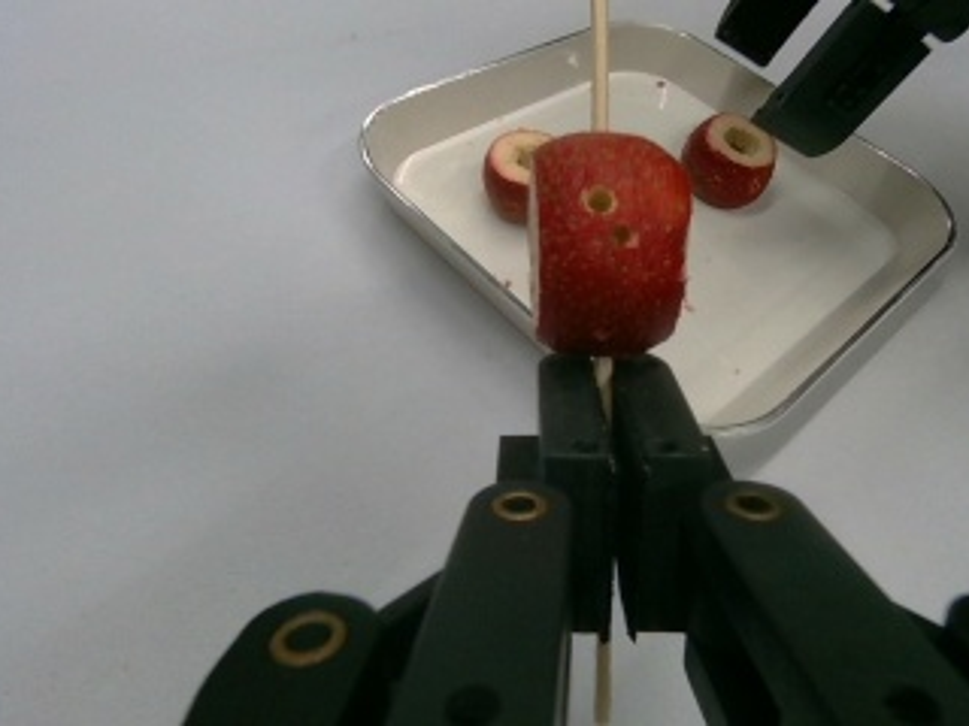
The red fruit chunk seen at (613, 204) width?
21 mm

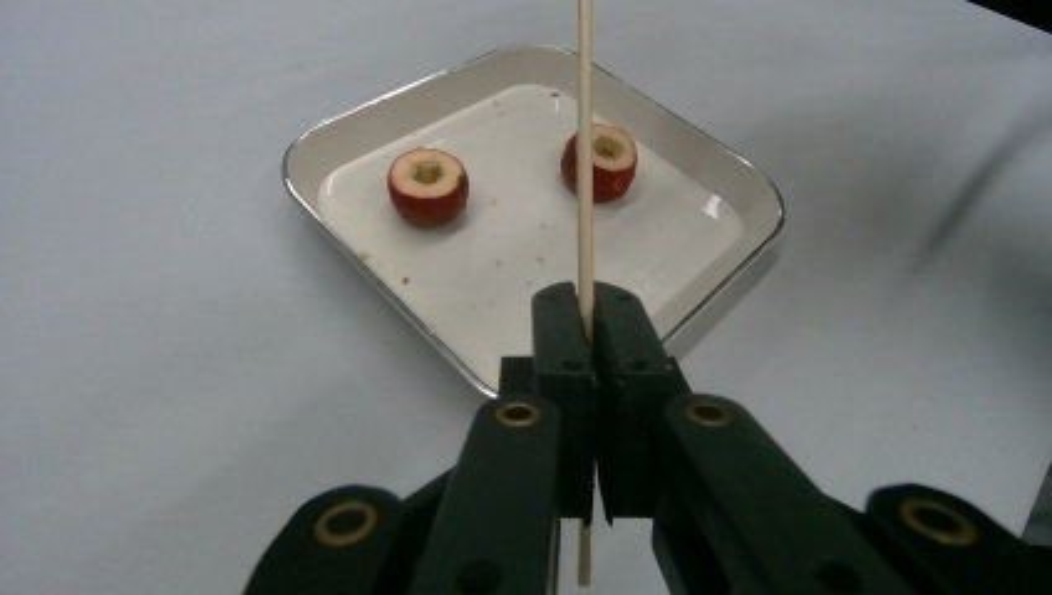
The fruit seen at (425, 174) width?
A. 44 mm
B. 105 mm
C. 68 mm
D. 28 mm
D

